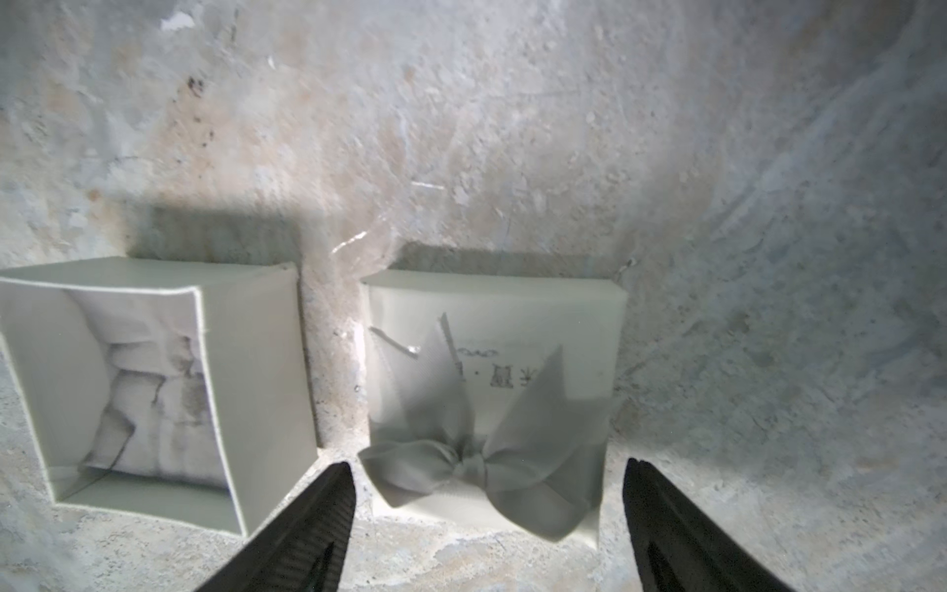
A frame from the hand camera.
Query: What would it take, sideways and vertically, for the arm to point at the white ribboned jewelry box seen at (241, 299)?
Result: 0.069 m to the left and 0.045 m up in the gripper frame.
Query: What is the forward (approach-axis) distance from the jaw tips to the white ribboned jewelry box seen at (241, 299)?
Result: 0.020 m.
